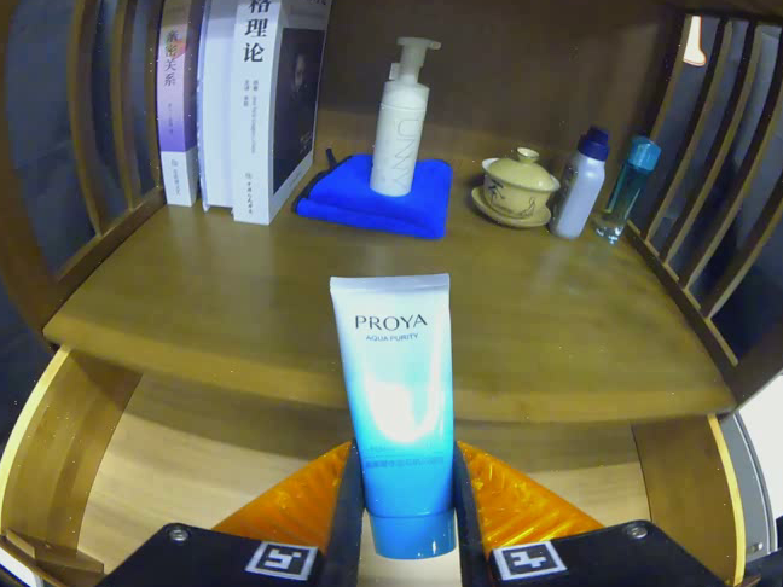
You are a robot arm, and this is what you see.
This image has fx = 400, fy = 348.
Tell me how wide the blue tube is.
33 mm
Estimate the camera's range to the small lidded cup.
356 mm
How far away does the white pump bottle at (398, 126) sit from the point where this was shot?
337 mm
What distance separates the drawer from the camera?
252 mm
